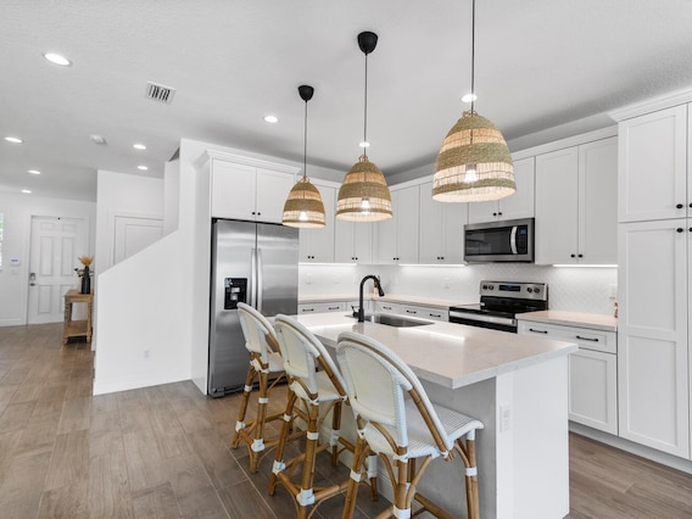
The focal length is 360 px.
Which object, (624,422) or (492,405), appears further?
(624,422)

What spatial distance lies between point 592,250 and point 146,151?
17.1 feet

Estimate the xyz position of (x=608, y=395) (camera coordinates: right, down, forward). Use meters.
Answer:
(2.00, 1.03, 2.64)

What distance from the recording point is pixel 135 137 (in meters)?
4.24

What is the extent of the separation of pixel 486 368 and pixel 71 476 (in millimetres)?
2650

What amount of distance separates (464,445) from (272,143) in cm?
377

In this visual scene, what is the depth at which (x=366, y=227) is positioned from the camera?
534 centimetres

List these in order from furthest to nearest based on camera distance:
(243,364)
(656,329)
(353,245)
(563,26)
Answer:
1. (353,245)
2. (243,364)
3. (656,329)
4. (563,26)

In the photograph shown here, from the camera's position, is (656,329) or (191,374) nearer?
(656,329)

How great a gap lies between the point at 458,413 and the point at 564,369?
0.66 m

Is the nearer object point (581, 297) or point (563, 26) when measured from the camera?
point (563, 26)

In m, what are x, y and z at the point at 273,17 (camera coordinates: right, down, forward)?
(-0.41, -1.40, 2.09)

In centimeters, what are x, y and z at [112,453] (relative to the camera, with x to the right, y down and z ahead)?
(-165, 138, 262)

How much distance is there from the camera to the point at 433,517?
5.71 feet

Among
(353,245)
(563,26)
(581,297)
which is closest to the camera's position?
(563,26)

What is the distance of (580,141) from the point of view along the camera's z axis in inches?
122

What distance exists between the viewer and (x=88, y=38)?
7.82ft

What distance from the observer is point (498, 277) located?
4.06 m

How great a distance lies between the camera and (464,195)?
1880 mm

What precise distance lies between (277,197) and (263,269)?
88 cm

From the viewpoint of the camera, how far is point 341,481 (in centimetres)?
225

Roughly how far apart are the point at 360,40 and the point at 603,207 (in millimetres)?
2398

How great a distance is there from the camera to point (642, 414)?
2459mm
